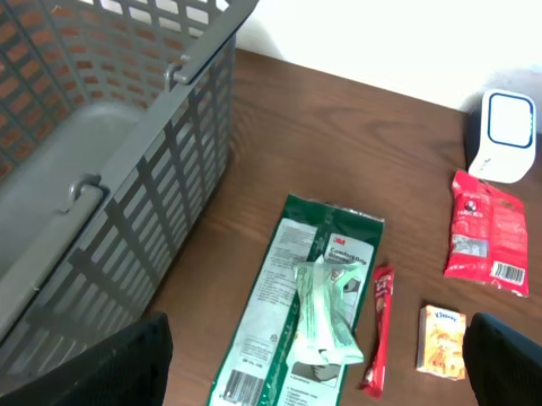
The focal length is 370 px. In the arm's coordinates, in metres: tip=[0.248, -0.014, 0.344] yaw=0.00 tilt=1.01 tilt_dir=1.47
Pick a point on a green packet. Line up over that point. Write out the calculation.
Green packet: pixel (261, 379)
Going straight down, the gripper lands at: (262, 400)
Offset right in the picture ≈ -0.003 m
Offset up in the picture ≈ 0.020 m
Picture right, in the arm's axes = (cos(yaw), sin(yaw)) = (cos(0.00), sin(0.00)) = (1.000, 0.000)
Picture up, in the arm's axes = (-sin(yaw), cos(yaw)) = (0.000, 1.000)
Move = offset right · picture right + offset up · picture up = -0.003 · (1.000, 0.000) + 0.020 · (0.000, 1.000) = (-0.003, 0.020) m
New position = tip + move = (0.248, -0.014) + (-0.003, 0.020) = (0.245, 0.006) m
Distance to move = √((-0.003)² + 0.020²) = 0.02022 m
Lined up before the move (within 0.02 m)? 0.02022 ≥ 0.02, so no
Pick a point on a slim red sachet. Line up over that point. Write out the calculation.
Slim red sachet: pixel (372, 385)
Going straight down, the gripper lands at: (262, 400)
Offset right in the picture ≈ 0.117 m
Offset up in the picture ≈ 0.016 m
Picture right, in the arm's axes = (cos(yaw), sin(yaw)) = (cos(0.00), sin(0.00)) = (1.000, 0.000)
Picture up, in the arm's axes = (-sin(yaw), cos(yaw)) = (0.000, 1.000)
Move = offset right · picture right + offset up · picture up = 0.117 · (1.000, 0.000) + 0.016 · (0.000, 1.000) = (0.117, 0.016) m
New position = tip + move = (0.248, -0.014) + (0.117, 0.016) = (0.365, 0.002) m
Distance to move = √(0.117² + 0.016²) = 0.118 m
Lined up before the move (within 0.02 m)? 0.118 ≥ 0.02, so no
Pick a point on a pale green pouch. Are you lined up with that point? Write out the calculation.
Pale green pouch: pixel (324, 342)
Going straight down, the gripper lands at: (262, 400)
Offset right in the picture ≈ 0.060 m
Offset up in the picture ≈ 0.054 m
Picture right, in the arm's axes = (cos(yaw), sin(yaw)) = (cos(0.00), sin(0.00)) = (1.000, 0.000)
Picture up, in the arm's axes = (-sin(yaw), cos(yaw)) = (0.000, 1.000)
Move = offset right · picture right + offset up · picture up = 0.060 · (1.000, 0.000) + 0.054 · (0.000, 1.000) = (0.060, 0.054) m
New position = tip + move = (0.248, -0.014) + (0.060, 0.054) = (0.308, 0.040) m
Distance to move = √(0.060² + 0.054²) = 0.081 m
Lined up (within 0.02 m)? 0.081 ≥ 0.02, so no
